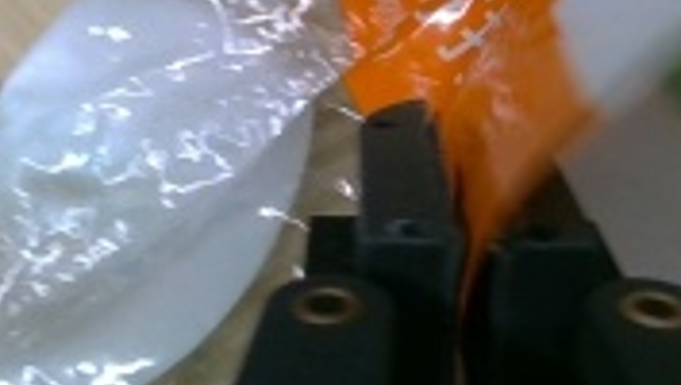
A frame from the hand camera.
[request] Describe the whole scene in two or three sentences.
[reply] Black gripper parts with brass-coloured rings reach up from the bottom of the view towards a glossy orange wrapper. To the left is a whitish item under shiny, crinkled clear plastic, and a tan surface shows in between. The image is soft and blurry, with a greyish area on the right.
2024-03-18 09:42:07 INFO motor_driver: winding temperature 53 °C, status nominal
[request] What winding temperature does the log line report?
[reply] 53 °C
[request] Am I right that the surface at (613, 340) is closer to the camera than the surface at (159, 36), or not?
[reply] Yes
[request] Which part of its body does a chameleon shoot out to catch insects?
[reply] A chameleon shoots out its long, sticky tongue to catch insects.
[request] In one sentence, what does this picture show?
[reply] A blurry close-up shows black gripper fingers at shiny orange packaging, with crinkled clear plastic over something whitish on the left.
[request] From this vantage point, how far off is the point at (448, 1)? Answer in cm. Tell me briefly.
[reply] It's roughly 14.4 cm from the lens.
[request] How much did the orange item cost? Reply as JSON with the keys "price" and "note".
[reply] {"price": null, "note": "The price can't be told from the photo."}
